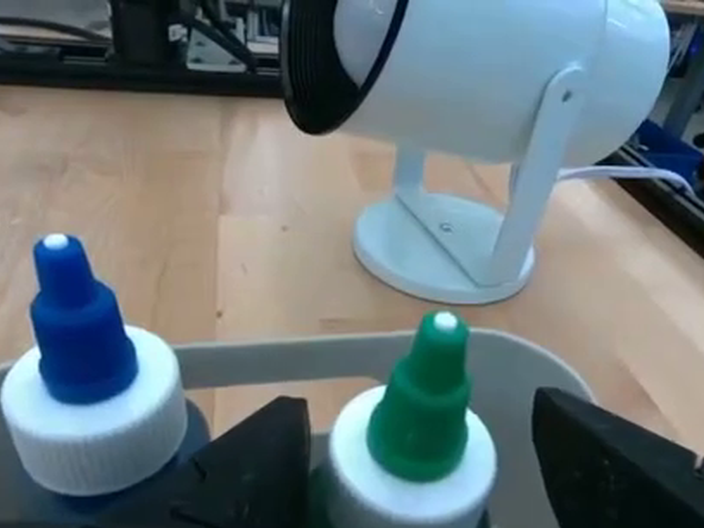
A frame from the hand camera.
Q: Determine whether the grey tray at (264, 361) is positioned to the right of the gripper in the frame. (Y/N)
A: N
Q: how far ahead along the gripper direction is the grey tray at (264, 361)
A: about 2.4 cm
